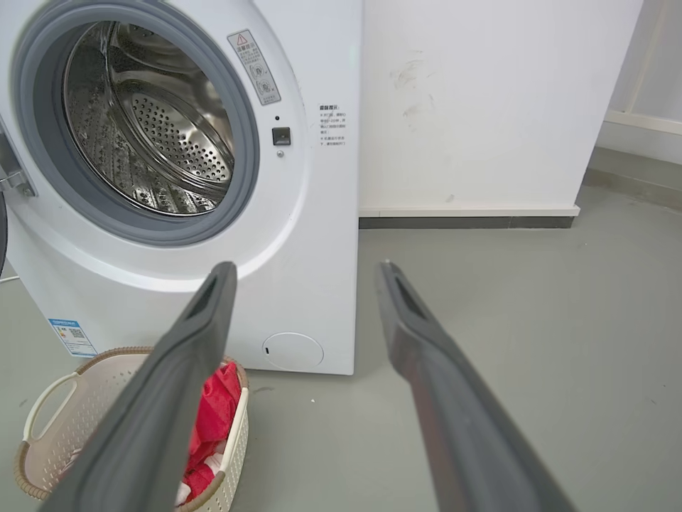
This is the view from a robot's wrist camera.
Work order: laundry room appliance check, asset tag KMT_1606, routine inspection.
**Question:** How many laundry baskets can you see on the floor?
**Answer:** One

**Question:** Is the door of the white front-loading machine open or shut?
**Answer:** Open

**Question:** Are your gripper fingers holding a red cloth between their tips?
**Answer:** No, there is nothing between the tips of my gripper fingers.

**Question:** Which has more distance from the camera: the warning label at (253, 67) or point (625, 207)?
**Answer:** Point (625, 207).

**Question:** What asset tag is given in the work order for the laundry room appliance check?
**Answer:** The asset tag in the work order is KMT_1606.

